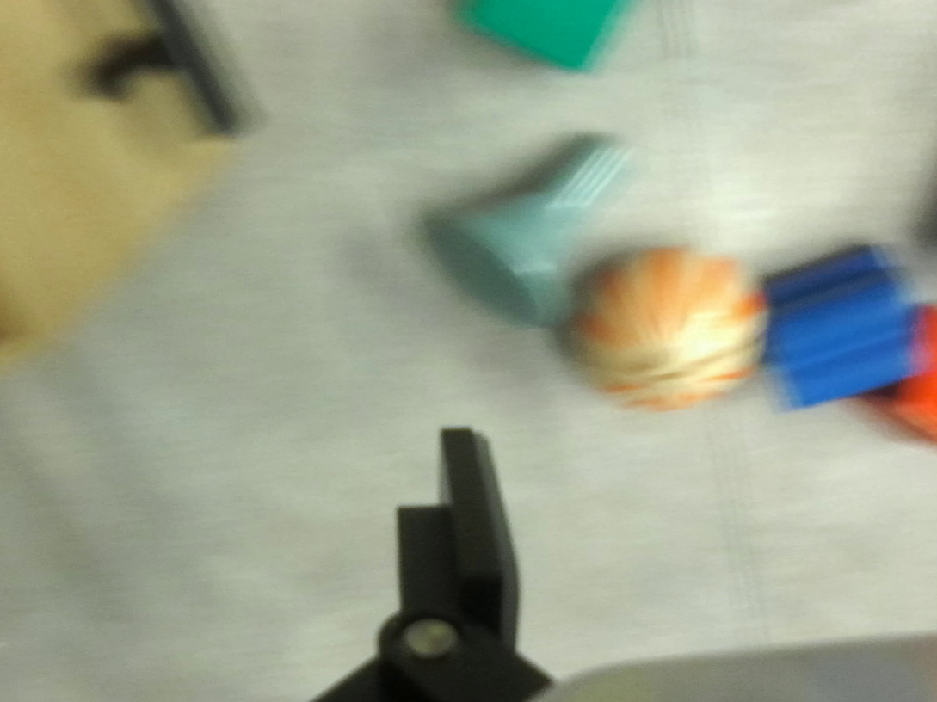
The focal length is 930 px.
The width of the orange-striped ball is 6.1 cm.
